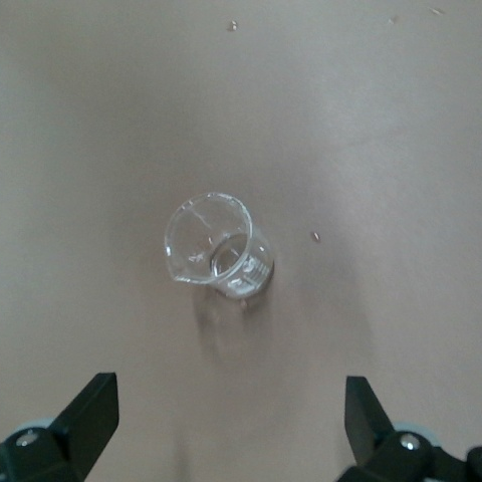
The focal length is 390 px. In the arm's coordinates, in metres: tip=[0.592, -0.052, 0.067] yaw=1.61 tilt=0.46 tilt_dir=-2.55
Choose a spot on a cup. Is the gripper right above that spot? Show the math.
Cup: pixel (216, 248)
Spot straight below the gripper: (271, 373)
Gap right in the picture ~ -0.036 m
Gap up in the picture ~ 0.079 m
Picture right, in the arm's axes = (cos(yaw), sin(yaw)) = (cos(1.61), sin(1.61)) = (-0.039, 0.999)
Picture up, in the arm's axes = (-sin(yaw), cos(yaw)) = (-0.999, -0.039)
Move = gap right * picture right + gap up * picture up = -0.036 * (-0.039, 0.999) + 0.079 * (-0.999, -0.039) = (-0.078, -0.039) m
New position = tip + move = (0.592, -0.052) + (-0.078, -0.039) = (0.514, -0.091) m
Length of the move = sqrt((-0.078)**2 + (-0.039)**2) = 0.087 m
Lined up (within 0.02 m)? 0.087 >= 0.02, so no
